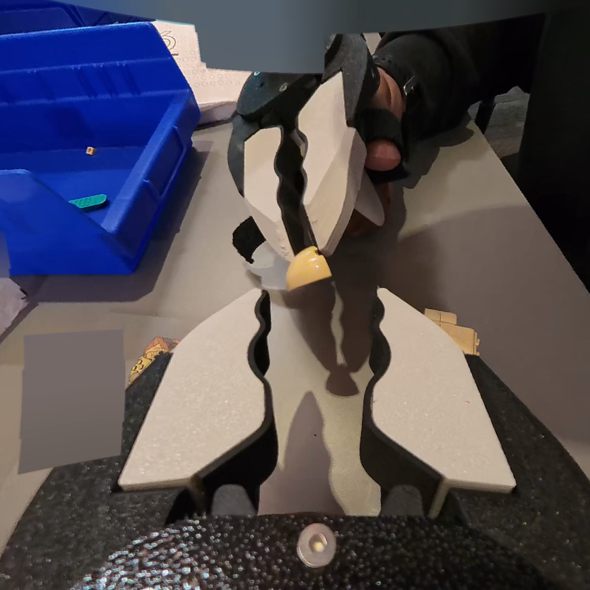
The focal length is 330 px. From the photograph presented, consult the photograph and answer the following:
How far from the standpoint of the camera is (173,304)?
26.3cm

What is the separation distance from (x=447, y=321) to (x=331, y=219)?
0.259 ft

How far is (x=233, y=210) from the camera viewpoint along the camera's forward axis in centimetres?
31.9

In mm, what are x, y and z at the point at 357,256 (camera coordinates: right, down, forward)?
(53, -29, 263)

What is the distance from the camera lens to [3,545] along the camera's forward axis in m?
0.179

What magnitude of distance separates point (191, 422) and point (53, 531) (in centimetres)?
2.7

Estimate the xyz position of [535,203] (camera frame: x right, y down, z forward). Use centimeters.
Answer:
(21.0, -7.7, 27.5)

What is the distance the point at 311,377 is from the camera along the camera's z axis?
8.25 inches

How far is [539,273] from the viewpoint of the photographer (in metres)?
0.225

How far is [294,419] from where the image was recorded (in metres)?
0.195

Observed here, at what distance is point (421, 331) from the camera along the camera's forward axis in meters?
0.097

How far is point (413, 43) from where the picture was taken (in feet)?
0.914

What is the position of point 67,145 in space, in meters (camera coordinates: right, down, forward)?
(-0.254, -0.166, 0.418)

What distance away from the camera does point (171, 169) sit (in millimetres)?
319
